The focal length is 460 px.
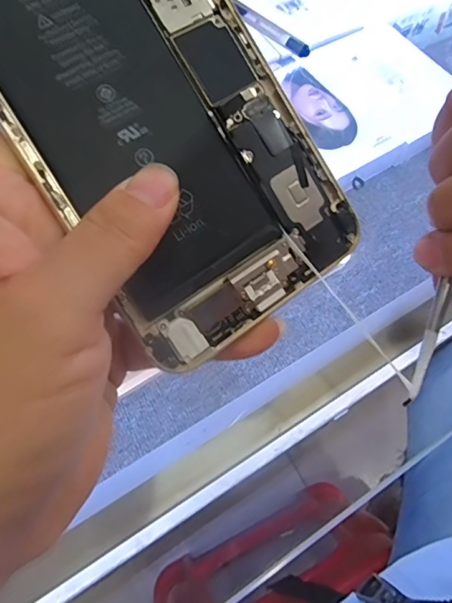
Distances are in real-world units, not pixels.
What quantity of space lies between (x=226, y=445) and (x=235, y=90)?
118mm

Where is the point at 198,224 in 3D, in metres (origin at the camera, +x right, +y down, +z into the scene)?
(-0.008, -0.024, 0.135)

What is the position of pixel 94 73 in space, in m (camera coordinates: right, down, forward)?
(-0.037, -0.065, 0.122)

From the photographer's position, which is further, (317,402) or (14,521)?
(317,402)

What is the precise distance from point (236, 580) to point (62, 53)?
825mm

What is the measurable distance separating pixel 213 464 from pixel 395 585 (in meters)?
0.144

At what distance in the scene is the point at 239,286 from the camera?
0.460ft

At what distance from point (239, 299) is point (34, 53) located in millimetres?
90

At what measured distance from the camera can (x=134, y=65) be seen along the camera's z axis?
0.411 feet

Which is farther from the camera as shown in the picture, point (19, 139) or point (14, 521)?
point (19, 139)

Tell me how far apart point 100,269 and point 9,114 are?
5.4cm

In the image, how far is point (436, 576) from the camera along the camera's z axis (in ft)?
0.810

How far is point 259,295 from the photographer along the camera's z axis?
0.463ft

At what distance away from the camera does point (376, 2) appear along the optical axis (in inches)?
24.70

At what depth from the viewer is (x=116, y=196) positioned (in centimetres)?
11.9

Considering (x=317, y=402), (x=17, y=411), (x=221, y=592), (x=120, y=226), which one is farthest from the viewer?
(x=221, y=592)

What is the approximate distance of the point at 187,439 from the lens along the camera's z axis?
0.575ft

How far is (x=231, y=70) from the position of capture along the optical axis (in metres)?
0.133

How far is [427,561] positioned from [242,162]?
231mm

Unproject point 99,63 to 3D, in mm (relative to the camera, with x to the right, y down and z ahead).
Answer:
(-36, -68, 123)

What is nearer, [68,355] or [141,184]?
[68,355]

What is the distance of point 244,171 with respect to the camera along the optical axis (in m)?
0.138

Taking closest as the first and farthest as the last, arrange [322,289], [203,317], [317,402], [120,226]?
1. [120,226]
2. [203,317]
3. [317,402]
4. [322,289]
